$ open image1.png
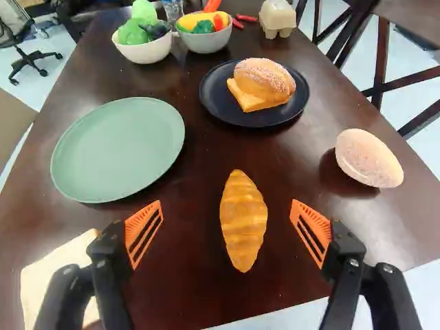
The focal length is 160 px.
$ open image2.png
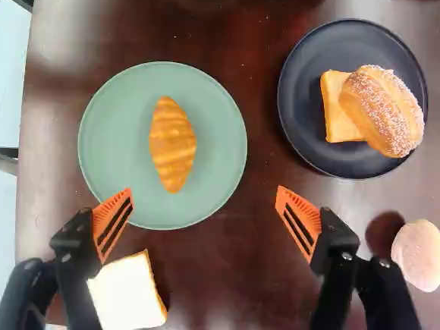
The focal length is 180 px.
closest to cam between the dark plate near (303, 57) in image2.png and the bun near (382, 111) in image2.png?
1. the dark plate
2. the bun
2
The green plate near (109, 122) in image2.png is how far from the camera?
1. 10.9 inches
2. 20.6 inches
1
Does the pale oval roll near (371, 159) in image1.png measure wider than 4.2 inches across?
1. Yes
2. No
2
